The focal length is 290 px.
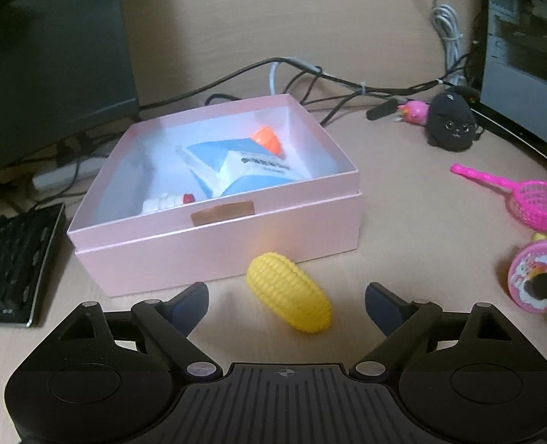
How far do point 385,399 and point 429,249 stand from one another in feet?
0.606

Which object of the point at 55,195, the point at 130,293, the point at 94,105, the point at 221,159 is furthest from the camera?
the point at 55,195

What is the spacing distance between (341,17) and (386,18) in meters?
0.083

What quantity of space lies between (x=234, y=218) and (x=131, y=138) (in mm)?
211

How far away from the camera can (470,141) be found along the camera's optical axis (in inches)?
11.81

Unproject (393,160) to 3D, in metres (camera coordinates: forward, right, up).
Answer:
(0.312, 0.143, 0.073)

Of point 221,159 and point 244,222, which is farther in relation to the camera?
point 221,159

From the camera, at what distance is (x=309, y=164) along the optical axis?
0.276 metres

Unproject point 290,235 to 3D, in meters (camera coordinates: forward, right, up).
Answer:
(0.188, 0.011, -0.009)

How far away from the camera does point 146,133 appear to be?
309 mm

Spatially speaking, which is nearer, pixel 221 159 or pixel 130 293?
pixel 130 293

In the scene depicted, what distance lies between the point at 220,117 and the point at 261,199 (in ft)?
0.644

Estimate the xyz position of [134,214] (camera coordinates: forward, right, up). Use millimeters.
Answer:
(270, -144, 7)

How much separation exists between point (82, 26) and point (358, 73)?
412 mm

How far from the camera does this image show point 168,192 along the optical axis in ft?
0.985

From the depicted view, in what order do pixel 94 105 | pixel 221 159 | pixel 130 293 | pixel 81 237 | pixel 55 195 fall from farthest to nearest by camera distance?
pixel 55 195 → pixel 94 105 → pixel 221 159 → pixel 130 293 → pixel 81 237

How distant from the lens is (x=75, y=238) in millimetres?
154

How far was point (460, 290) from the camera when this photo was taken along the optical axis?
16.8cm

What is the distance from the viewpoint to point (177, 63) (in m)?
0.362

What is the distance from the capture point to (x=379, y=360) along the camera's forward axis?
62 mm

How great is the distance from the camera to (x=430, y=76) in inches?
16.78

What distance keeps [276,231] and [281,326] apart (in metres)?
0.061

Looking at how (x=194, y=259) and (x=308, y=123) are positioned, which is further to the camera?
(x=308, y=123)
